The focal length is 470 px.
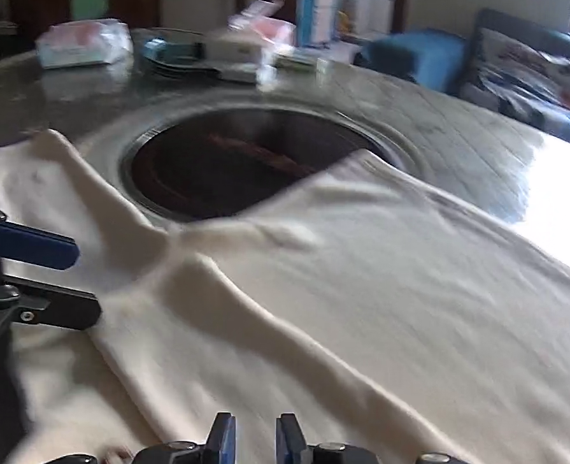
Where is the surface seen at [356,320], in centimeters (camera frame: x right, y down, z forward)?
(3.7, 4.5, 23.6)

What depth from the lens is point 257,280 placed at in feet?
0.836

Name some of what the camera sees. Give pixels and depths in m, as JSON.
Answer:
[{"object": "shirt", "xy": [381, 302], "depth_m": 0.249}]

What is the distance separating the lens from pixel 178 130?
44.3 cm

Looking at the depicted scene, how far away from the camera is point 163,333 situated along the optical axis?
0.215 meters

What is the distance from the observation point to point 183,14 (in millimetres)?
2522

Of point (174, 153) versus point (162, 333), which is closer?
point (162, 333)

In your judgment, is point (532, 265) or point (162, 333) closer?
point (162, 333)

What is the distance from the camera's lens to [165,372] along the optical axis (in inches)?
7.74

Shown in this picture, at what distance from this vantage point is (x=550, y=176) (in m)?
0.433

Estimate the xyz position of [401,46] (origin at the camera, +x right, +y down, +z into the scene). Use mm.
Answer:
(374, -604, 1408)

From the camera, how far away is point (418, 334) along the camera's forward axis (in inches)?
9.09

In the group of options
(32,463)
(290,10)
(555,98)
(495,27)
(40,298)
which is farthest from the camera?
(290,10)

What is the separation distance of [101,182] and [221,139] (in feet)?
0.444

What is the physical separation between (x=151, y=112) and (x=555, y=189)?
16.39 inches

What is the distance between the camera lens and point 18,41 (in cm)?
382.7

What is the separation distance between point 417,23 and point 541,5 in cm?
60.0

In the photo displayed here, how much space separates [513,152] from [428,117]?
105mm
